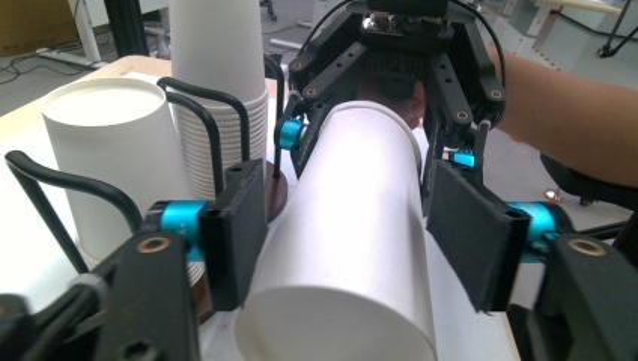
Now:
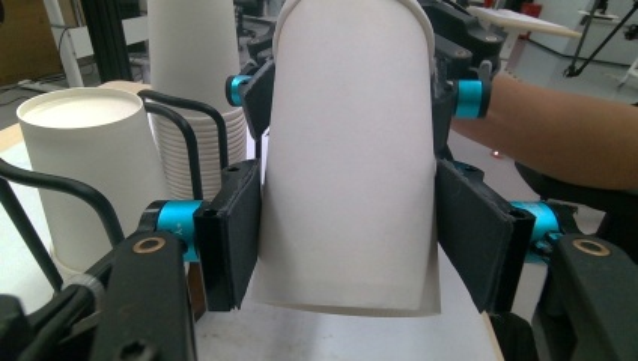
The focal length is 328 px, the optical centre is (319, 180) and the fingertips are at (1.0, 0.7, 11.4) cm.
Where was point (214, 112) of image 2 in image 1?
[236, 102]
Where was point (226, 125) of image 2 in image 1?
[248, 114]
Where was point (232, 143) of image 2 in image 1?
[255, 131]
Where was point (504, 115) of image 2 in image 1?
[531, 106]
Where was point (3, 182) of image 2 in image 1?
[32, 182]
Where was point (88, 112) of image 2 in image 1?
[110, 104]
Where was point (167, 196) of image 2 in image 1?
[187, 185]
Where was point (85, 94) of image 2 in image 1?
[107, 84]
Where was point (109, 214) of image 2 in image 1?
[130, 210]
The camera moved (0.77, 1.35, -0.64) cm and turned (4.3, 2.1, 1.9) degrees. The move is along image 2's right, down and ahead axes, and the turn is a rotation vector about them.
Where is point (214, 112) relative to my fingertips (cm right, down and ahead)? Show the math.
In image 1: (236, 102)
Lens distortion: small
With the camera's turn undone = (236, 102) rotated by (-4.3, -2.1, -1.9) degrees = (222, 130)
Parallax in y = 130 − 112 = 18 px
Pixels from centre = 130 − 180 = -50 px
Depth = (focal length × move down − pixels from centre × move ahead) / parallax = (328 × 1.35 − (-50) × (-0.64)) / 18 = (442.8 − 32) / 18 = 410.8 / 18 = 22.8 cm
Right of the camera = (x − centre x) × depth / focal length = (214 − 319) × 22.8 / 328 = -7.3 cm
Down from the camera = (y − centre y) × depth / focal length = (112 − 180) × 22.8 / 328 = -4.7 cm
From the fingertips = (right, down, depth) − fingertips = (-7.3, -4.7, 22.8) − (1.0, 0.7, 11.4) = (-8.3, -5.4, 11.4) cm
If I closed now, would that point be between the fingertips? no
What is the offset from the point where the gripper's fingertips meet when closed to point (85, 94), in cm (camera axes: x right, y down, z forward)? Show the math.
In image 1: (107, 84)
Lens distortion: small
With the camera's turn undone = (107, 84) rotated by (-4.3, -2.1, -1.9) degrees = (91, 115)
Parallax in y = 115 − 94 = 21 px
Pixels from centre = 115 − 180 = -65 px
Depth = (focal length × move down − pixels from centre × move ahead) / parallax = (328 × 1.35 − (-65) × (-0.64)) / 21 = (442.8 − 41.6) / 21 = 401.2 / 21 = 19.1 cm
Right of the camera ≈ -13.8 cm
Down from the camera ≈ -5.1 cm
From the fingertips = (right, down, depth) − fingertips = (-13.8, -5.1, 19.1) − (1.0, 0.7, 11.4) = (-14.8, -5.8, 7.7) cm
If I closed now, would that point be between the fingertips? no
